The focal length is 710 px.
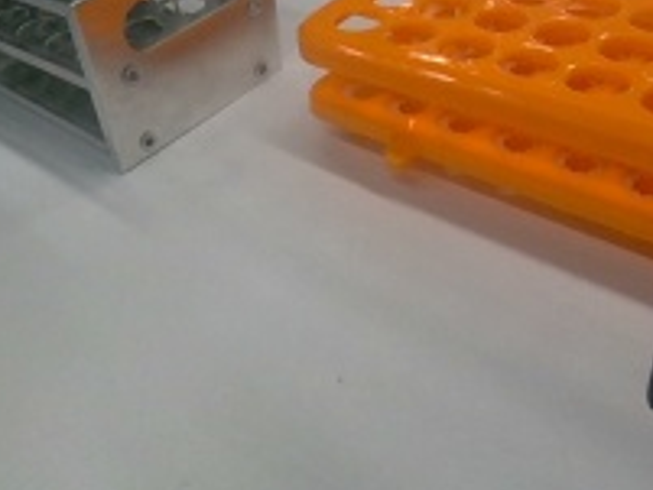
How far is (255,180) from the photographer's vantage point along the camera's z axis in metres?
0.281

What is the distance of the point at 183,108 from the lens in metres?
0.303

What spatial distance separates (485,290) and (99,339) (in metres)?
0.126

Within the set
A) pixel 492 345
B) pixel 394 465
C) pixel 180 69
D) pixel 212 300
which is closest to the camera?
pixel 394 465

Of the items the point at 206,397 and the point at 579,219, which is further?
the point at 579,219

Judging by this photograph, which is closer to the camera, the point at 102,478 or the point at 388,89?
the point at 102,478

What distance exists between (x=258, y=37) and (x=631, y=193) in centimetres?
17.7

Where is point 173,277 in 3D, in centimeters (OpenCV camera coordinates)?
(-5.4, 1.1, 24.4)

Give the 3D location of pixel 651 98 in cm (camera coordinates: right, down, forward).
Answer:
(9.4, -4.2, 21.8)

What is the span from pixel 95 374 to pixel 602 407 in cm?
14.7

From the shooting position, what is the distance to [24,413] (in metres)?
0.204

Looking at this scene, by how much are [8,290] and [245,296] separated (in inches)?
3.48

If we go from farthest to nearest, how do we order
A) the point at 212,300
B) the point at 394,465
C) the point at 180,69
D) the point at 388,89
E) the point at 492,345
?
1. the point at 180,69
2. the point at 388,89
3. the point at 212,300
4. the point at 492,345
5. the point at 394,465

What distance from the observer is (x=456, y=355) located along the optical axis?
211mm

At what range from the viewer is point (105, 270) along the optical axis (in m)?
0.248

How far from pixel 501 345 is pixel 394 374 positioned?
33 millimetres

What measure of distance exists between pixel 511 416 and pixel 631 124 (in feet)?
0.289

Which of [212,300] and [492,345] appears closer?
[492,345]

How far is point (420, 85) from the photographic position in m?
0.245

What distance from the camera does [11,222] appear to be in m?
0.273

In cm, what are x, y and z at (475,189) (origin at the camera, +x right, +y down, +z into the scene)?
(5.4, -2.0, 26.7)

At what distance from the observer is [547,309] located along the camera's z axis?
223 millimetres

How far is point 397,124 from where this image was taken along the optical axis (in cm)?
26.4
